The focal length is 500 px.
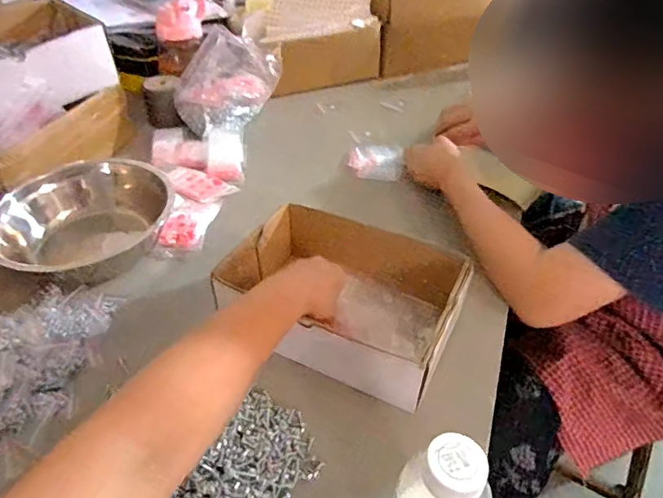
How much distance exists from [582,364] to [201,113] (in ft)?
2.594

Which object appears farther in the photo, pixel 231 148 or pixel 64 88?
pixel 231 148

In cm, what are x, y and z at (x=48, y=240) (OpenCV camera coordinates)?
(-42.0, -1.3, 72.7)

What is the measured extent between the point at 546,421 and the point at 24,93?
92.4 cm

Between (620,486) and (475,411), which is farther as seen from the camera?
(620,486)

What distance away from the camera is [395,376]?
1.699 ft

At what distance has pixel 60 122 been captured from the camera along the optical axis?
79.4 cm

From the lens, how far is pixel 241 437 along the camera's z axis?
1.534 feet

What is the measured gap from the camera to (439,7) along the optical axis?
47.40 inches

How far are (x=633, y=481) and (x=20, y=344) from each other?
1.234 metres

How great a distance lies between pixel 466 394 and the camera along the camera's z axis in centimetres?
54.2

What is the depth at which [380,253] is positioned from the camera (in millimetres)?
654

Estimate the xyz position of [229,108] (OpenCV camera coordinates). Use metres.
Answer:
(-0.200, -0.275, 0.971)

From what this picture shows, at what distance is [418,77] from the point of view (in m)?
1.172

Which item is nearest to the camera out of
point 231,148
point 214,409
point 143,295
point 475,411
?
point 214,409

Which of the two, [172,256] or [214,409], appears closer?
[214,409]

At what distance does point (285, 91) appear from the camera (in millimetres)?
1106

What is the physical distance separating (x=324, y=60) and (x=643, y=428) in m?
0.899

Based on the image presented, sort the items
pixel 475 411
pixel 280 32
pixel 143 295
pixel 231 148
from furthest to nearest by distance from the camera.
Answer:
pixel 280 32 → pixel 231 148 → pixel 143 295 → pixel 475 411

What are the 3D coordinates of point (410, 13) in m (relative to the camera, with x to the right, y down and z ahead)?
(0.184, -0.549, 1.175)

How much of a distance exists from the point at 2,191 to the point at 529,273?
2.473 ft

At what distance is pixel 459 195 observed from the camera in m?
0.768

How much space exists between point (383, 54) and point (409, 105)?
17.2cm
